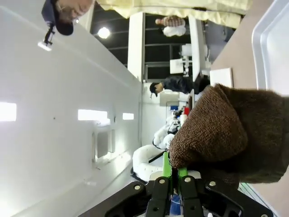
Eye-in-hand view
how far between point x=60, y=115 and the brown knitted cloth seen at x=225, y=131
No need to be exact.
2.3 metres.
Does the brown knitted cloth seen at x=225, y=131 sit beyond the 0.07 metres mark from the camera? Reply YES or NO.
YES.
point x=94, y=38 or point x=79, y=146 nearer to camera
Point x=79, y=146.
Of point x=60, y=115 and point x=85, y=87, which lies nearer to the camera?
Point x=60, y=115.
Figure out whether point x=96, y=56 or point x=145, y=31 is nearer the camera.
Point x=96, y=56.
